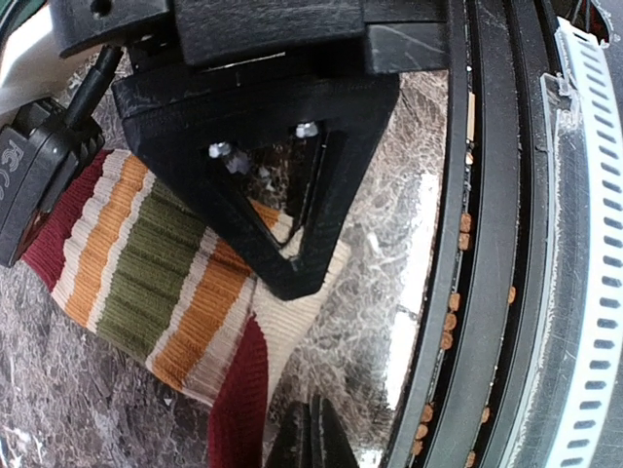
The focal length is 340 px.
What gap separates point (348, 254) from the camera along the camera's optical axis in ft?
0.43

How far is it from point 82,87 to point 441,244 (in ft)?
0.47

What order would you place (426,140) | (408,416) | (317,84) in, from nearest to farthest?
(317,84), (408,416), (426,140)

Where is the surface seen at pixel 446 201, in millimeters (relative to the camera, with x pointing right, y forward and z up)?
(63, 138, 15)

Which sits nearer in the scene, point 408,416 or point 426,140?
point 408,416

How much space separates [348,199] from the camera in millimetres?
96

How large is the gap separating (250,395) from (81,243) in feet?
0.34

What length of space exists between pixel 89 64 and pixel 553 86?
285 millimetres

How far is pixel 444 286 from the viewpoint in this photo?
0.13 metres

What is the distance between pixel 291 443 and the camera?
6.4 cm

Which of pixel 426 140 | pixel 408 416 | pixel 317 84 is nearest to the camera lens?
pixel 317 84

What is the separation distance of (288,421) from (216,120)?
72 millimetres

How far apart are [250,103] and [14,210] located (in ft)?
0.24

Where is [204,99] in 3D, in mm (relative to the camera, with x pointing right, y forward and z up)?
(-21, 64, 28)

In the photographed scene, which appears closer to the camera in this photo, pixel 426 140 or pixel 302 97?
pixel 302 97

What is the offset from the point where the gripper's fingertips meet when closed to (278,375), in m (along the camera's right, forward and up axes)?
(-0.011, 0.028, -0.001)

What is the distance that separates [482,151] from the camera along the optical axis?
0.14 metres

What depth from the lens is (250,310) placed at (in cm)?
12.3

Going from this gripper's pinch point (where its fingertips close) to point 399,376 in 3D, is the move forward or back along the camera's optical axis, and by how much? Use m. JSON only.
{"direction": "forward", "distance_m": 0.036}

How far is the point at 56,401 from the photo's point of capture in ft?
0.42

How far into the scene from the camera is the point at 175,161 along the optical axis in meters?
0.07

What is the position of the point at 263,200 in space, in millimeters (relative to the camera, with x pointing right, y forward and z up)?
(-17, 142, 15)

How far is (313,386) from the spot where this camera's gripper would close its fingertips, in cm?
3.8

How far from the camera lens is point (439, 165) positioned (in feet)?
0.46

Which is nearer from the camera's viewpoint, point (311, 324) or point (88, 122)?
point (88, 122)

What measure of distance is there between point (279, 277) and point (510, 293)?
0.354 ft

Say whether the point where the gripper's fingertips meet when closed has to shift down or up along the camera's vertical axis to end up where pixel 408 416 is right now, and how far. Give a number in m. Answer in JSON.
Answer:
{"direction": "down", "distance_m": 0.025}
